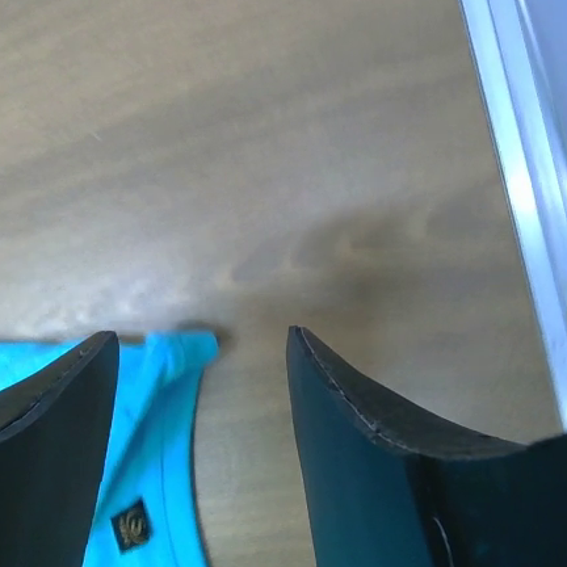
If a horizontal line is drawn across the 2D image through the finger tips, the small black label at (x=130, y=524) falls below it.
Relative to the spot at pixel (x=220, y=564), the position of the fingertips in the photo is higher.
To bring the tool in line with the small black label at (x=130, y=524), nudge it left.
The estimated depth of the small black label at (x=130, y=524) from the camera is 22 cm.
